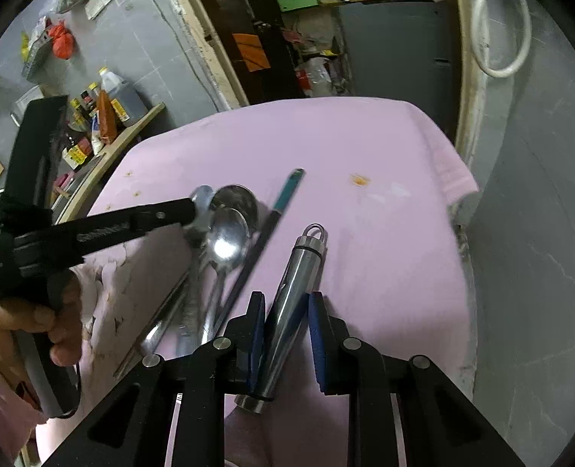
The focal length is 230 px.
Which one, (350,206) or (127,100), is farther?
(127,100)

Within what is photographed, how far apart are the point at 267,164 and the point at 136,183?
204 millimetres

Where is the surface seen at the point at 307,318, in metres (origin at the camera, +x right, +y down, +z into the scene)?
(0.011, 0.045, 0.119)

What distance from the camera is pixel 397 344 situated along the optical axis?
98 mm

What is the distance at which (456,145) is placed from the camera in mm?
570

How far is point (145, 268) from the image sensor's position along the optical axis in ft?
0.586

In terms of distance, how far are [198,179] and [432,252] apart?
217 mm

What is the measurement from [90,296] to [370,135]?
331mm

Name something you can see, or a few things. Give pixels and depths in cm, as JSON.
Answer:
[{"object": "pink tablecloth", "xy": [358, 144], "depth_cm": 18.9}, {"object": "teal-tipped thin utensil", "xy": [287, 187], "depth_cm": 18.0}, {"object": "steel cylindrical handle", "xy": [301, 265], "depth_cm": 12.9}, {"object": "wooden shelf", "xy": [129, 128], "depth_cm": 56.2}]

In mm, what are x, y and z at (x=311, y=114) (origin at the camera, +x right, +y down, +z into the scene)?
(27, -130, 231)

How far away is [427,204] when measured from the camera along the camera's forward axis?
139 millimetres

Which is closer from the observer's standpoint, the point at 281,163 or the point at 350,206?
the point at 350,206

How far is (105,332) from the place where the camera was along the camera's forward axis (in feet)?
0.505

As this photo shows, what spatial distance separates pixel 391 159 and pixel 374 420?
17.9cm

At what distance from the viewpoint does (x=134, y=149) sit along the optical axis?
341 millimetres

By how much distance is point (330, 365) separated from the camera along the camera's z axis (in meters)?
0.068

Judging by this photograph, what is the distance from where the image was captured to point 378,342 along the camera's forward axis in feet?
0.334

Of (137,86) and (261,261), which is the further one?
(137,86)
